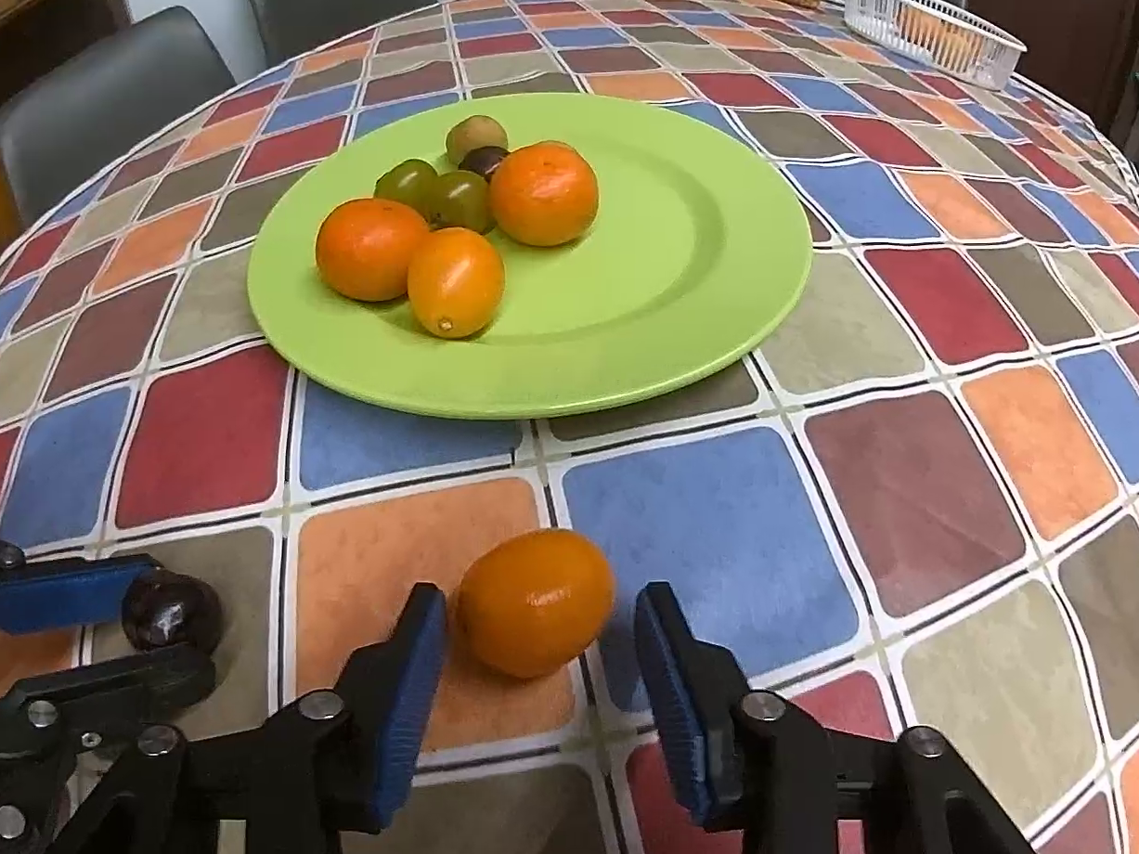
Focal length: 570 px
Printed on a clear overhead transparency and flipped over, which side of the orange kumquat at <534, 602> would the dark plum at <170, 614> show up on, left or right?
Right.
For a vector drawn from the orange kumquat at <534, 602> to the dark plum at <170, 614> in image coordinates, does its horizontal component point left or right?
Left.
